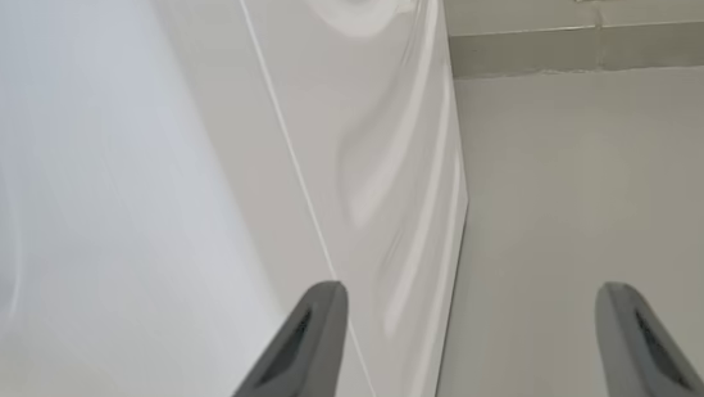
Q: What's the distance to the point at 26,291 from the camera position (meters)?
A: 0.293 m
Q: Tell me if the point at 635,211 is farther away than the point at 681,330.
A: yes
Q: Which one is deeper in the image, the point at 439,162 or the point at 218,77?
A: the point at 439,162
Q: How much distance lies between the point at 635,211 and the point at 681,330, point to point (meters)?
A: 0.192 m
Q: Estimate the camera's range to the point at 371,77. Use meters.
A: 0.395 m
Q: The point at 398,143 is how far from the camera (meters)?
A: 0.454 m
